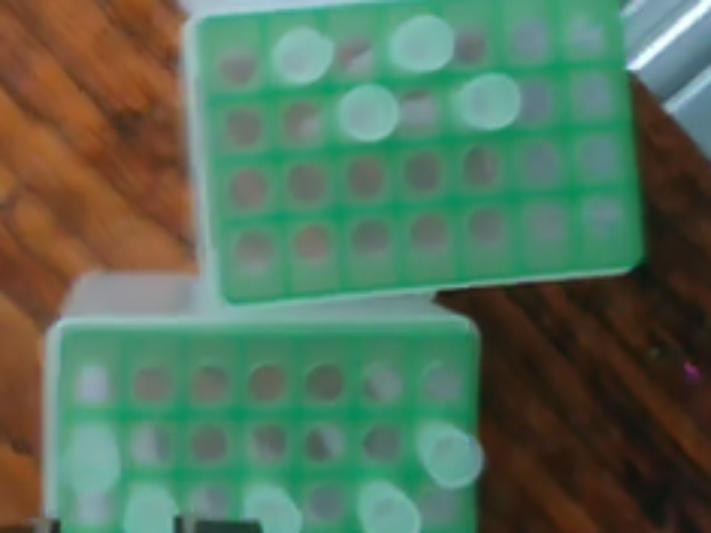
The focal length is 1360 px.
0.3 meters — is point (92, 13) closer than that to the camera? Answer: No.
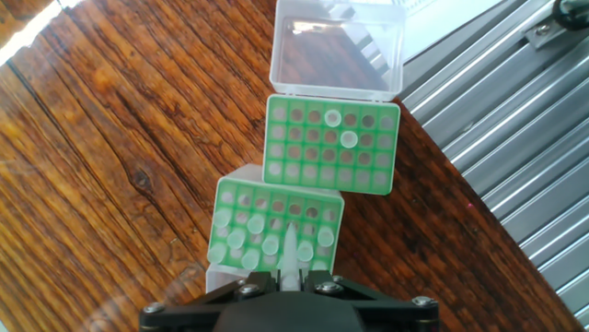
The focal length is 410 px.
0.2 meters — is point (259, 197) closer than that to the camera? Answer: No.
